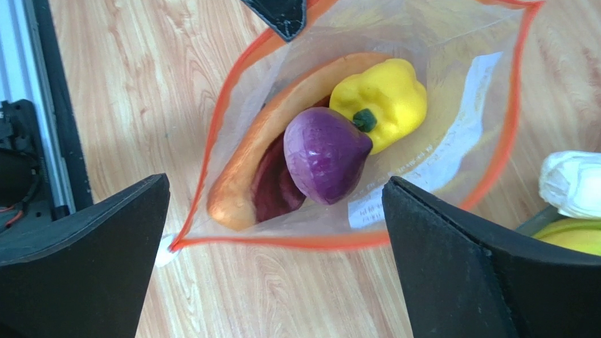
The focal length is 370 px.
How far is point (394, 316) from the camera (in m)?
0.366
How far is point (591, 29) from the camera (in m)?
0.391
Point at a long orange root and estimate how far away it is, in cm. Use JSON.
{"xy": [253, 168], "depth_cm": 29.9}
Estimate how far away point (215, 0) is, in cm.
46.2
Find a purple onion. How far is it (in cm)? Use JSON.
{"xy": [325, 155], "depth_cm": 26.3}
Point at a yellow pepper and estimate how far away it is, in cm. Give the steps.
Position in the image: (385, 100)
Opposite edges: (362, 72), (402, 138)
Span in the image = sqrt((402 - 362)^2 + (138 - 72)^2) = 77 px
Real span: about 6.3 cm
Distance from the camera = focal length * real span / span in the image = 370 * 6.3 / 77 = 30.3 cm
